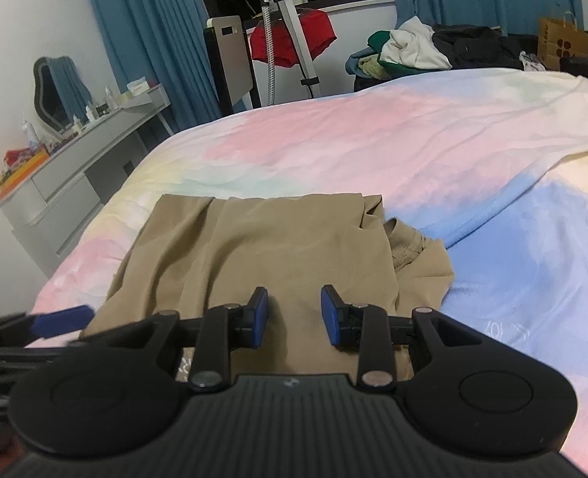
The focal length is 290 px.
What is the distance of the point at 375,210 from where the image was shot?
0.230 meters

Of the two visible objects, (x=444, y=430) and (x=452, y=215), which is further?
(x=452, y=215)

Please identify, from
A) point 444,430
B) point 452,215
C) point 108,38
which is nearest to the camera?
point 444,430

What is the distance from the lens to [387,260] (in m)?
0.178

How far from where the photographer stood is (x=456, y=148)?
1.021ft

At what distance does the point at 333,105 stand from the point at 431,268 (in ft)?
1.380

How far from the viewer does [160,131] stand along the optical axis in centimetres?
184.1

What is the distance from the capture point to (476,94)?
39.2 cm

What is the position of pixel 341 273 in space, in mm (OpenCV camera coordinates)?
(29, 21, 179)

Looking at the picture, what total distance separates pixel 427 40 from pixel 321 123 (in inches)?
34.88

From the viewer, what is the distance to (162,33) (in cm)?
138.5

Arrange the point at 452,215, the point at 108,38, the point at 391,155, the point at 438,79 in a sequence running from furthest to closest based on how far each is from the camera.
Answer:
the point at 108,38 → the point at 438,79 → the point at 391,155 → the point at 452,215

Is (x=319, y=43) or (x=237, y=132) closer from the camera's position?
(x=237, y=132)

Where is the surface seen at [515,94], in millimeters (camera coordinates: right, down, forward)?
(409, -261, 368)

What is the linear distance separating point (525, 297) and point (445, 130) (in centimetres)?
27.0

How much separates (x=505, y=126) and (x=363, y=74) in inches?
42.39

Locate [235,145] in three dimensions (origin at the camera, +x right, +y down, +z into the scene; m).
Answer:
(-0.101, -0.162, 0.481)

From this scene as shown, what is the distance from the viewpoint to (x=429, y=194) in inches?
10.75

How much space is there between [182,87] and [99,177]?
0.800m

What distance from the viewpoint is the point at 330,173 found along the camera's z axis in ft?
1.151

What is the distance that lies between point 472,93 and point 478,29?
0.814 meters

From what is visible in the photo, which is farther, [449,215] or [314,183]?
[314,183]

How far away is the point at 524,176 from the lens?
0.241 metres
